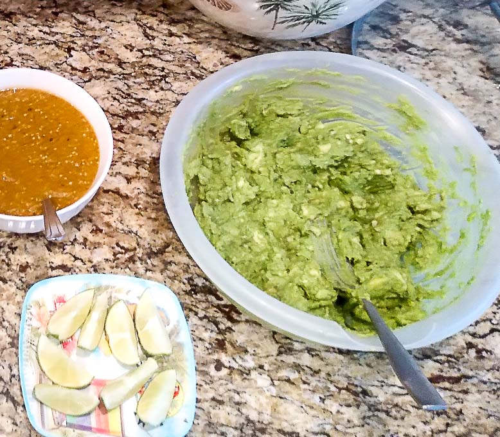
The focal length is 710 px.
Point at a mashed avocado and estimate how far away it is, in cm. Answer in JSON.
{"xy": [314, 205], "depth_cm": 76.3}
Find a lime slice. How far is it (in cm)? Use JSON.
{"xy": [66, 399], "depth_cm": 62.4}
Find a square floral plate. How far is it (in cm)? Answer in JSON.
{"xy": [105, 360], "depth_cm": 64.6}
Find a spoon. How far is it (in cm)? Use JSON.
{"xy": [405, 364], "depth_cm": 59.0}
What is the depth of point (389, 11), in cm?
88.1
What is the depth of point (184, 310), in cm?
68.5
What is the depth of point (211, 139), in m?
0.741
